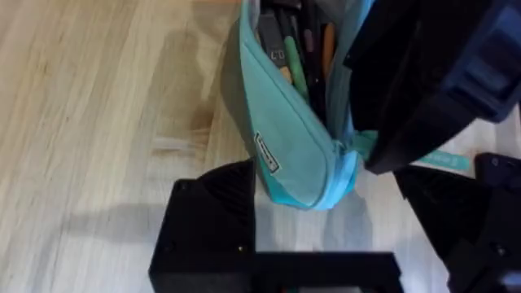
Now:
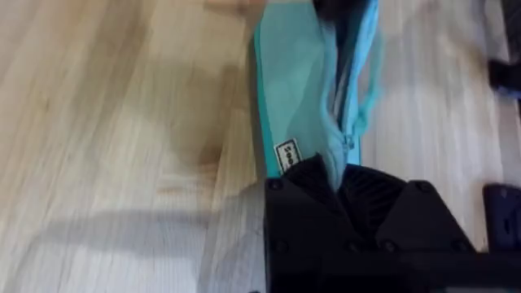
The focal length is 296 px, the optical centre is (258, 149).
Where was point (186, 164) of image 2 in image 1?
[179, 128]
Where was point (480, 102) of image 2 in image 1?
hidden
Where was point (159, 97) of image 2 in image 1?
[152, 62]
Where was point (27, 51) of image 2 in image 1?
[23, 15]
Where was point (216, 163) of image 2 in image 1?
[207, 129]
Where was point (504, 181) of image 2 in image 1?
[497, 151]
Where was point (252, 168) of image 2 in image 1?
[244, 133]
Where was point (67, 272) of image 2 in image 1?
[67, 224]
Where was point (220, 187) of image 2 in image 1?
[212, 151]
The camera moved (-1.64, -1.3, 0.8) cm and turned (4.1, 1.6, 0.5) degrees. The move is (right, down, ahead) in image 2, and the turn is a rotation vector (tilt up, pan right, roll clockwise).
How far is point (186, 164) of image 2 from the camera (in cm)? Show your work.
Same point in image 1: (179, 128)
Lens distortion: small
Without the rotation = (179, 128) rotated by (-4.1, -1.6, -0.5) degrees = (170, 150)
Shift in x = 170 - 186 = -16 px
Pixels from centre = 170 - 258 = -88 px
Depth = (focal length * move right - pixels from centre * move ahead) / shift = (296 * (-1.64) - (-88) * 0.8) / (-16) = (-485.44 - (-70.4)) / (-16) = -415.04 / (-16) = 25.9 cm
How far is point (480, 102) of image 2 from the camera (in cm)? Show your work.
Same point in image 1: hidden, so can't triangulate
Depth: about 36.9 cm
